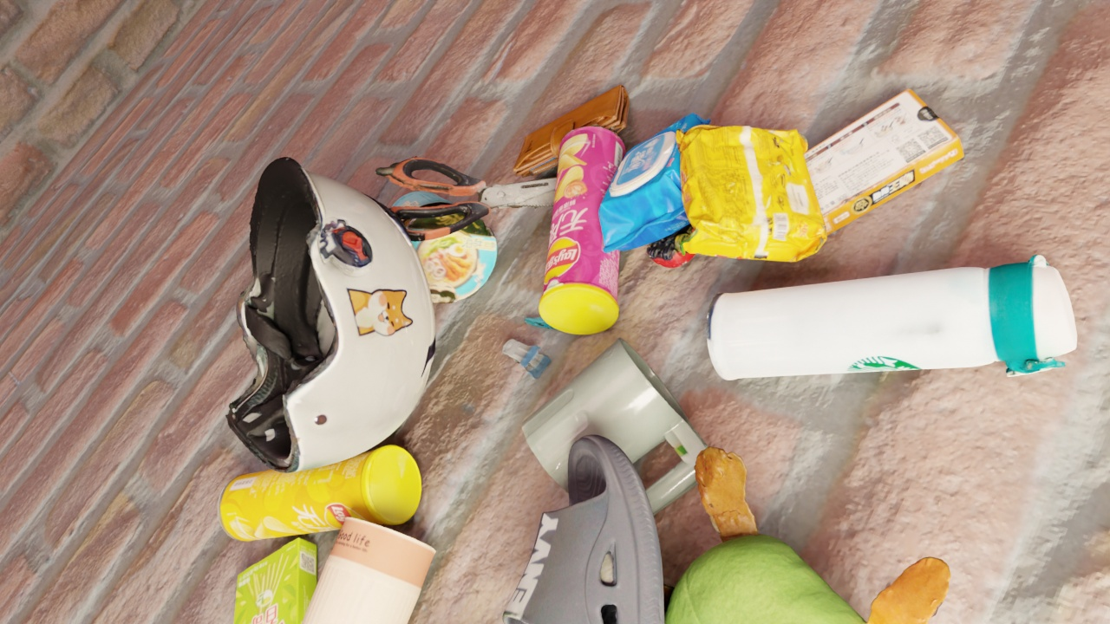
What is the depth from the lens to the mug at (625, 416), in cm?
60.9
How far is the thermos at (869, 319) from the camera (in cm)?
54.1
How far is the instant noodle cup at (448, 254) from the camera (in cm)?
88.0
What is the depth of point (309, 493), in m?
0.731
